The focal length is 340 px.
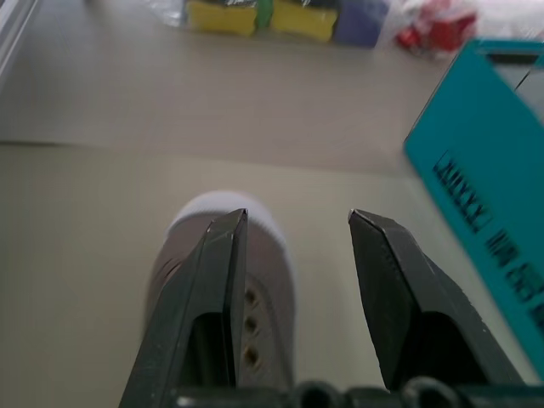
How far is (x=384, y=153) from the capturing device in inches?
10.86

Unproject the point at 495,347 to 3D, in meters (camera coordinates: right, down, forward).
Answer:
(0.041, 0.026, 0.060)

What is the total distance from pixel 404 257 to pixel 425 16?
0.40m

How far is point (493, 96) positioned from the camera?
200 mm

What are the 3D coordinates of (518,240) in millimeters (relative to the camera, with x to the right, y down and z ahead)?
(141, 20, 190)

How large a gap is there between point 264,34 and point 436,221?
27.3 centimetres

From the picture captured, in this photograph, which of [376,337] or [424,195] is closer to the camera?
[376,337]

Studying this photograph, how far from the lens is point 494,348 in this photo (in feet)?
0.20

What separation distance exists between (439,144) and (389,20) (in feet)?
0.66

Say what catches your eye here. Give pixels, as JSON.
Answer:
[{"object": "shoe", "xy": [259, 256]}]

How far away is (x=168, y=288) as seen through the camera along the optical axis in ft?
0.22

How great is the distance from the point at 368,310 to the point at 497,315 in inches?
6.52

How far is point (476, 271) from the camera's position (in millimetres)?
216

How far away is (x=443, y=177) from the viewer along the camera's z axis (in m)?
0.24

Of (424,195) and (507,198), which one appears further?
(424,195)

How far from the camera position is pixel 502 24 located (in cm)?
34.0

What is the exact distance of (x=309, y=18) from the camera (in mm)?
358
